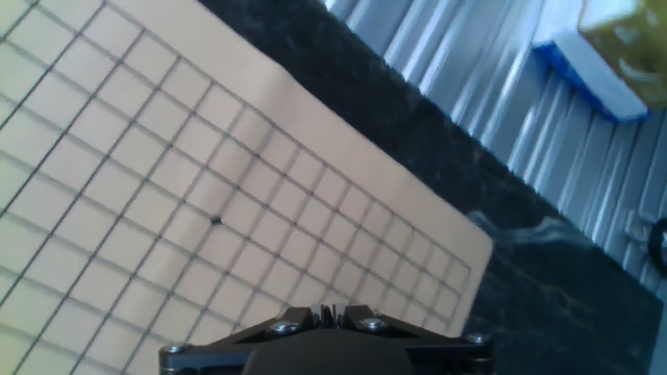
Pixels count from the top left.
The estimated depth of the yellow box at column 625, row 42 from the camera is 39 centimeters.
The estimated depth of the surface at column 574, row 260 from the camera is 45 centimeters.
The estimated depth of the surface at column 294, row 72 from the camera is 31 centimeters.
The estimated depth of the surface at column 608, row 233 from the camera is 49 centimeters.
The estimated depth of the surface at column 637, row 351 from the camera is 51 centimeters.
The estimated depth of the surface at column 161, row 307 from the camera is 26 centimeters.
